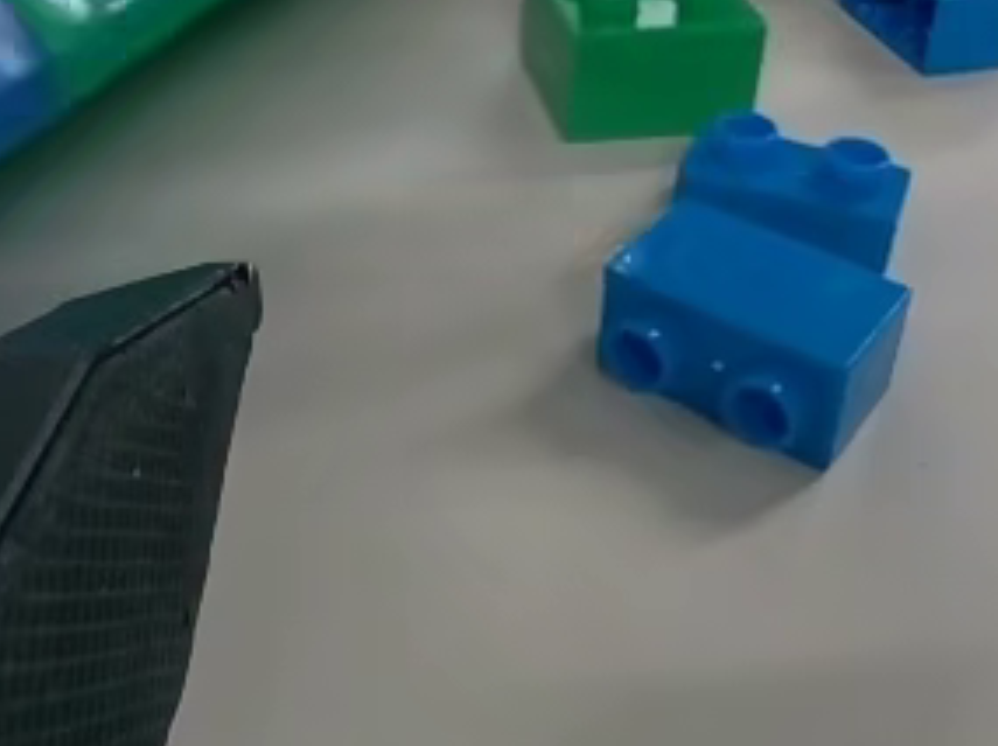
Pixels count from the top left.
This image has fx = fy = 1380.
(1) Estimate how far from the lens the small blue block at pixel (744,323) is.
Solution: It's 16.1cm away.
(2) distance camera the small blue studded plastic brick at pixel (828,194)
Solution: Maybe 19.6cm.
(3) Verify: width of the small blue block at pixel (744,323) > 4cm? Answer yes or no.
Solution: no
